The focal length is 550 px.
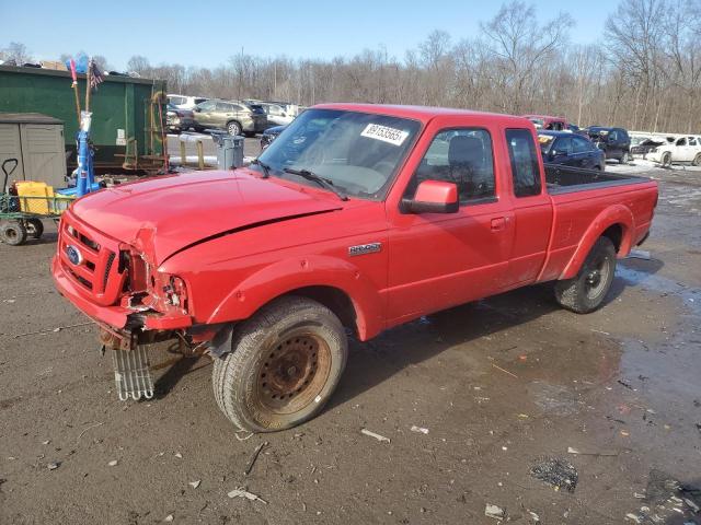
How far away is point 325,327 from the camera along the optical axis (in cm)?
346

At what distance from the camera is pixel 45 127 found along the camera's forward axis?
8758 mm

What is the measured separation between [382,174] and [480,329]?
2.32 metres

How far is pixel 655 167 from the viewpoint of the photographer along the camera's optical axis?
90.1ft

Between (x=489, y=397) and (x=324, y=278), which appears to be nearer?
(x=324, y=278)

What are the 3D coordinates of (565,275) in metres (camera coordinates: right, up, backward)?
(2.13, -0.12, -5.43)

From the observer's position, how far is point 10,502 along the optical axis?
108 inches

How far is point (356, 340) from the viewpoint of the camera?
498 centimetres

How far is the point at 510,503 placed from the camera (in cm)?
298

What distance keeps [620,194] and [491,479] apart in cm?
385

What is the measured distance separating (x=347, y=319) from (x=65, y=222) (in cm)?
200

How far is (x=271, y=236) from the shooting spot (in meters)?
3.14

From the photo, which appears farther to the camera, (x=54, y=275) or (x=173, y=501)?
(x=54, y=275)

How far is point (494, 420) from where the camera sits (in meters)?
3.80

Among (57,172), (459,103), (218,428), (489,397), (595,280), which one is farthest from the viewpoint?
(459,103)

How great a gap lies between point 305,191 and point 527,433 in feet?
7.24

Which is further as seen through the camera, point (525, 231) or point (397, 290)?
point (525, 231)

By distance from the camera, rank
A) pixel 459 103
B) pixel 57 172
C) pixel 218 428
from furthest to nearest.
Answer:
1. pixel 459 103
2. pixel 57 172
3. pixel 218 428

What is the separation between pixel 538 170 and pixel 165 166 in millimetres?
10450

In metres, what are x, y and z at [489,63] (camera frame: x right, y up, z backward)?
(13.33, 19.13, -52.84)

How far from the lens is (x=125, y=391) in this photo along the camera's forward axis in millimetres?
3619

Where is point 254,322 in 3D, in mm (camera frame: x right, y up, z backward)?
(-560, -349, -3211)

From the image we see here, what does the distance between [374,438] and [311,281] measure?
110 cm
